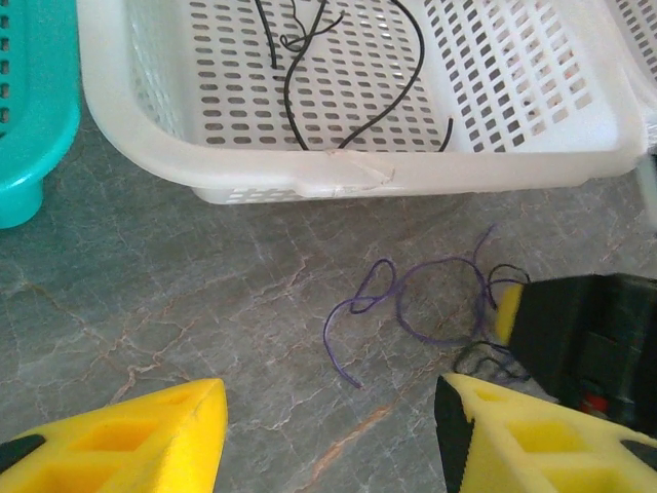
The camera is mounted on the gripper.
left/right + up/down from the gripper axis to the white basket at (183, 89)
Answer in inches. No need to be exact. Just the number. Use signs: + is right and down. -3, -2
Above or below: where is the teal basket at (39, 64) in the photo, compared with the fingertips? above
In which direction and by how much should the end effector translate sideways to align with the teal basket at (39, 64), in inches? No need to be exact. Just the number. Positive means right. -3
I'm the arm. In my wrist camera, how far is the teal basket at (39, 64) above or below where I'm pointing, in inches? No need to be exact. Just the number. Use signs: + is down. -3
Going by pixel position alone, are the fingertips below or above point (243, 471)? above
